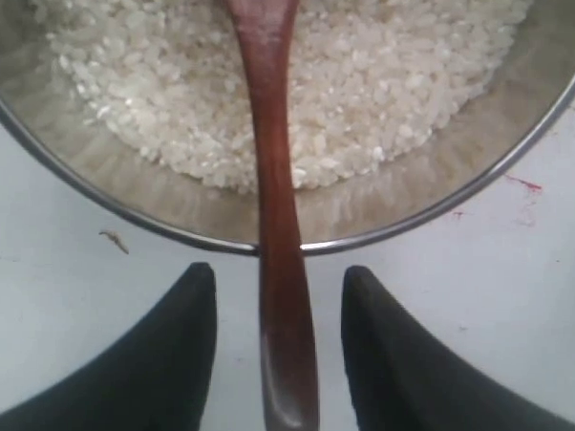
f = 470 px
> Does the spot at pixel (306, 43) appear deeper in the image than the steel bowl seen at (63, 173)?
Yes.
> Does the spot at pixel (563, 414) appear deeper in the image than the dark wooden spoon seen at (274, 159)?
Yes.
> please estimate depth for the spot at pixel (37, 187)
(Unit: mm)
Roughly 177 millimeters.
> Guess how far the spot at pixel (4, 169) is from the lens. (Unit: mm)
Roughly 171 millimeters.
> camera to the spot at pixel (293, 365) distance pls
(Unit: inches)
Roughly 4.7 inches.
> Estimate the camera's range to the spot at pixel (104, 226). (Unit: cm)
Roughly 18.9 centimeters.
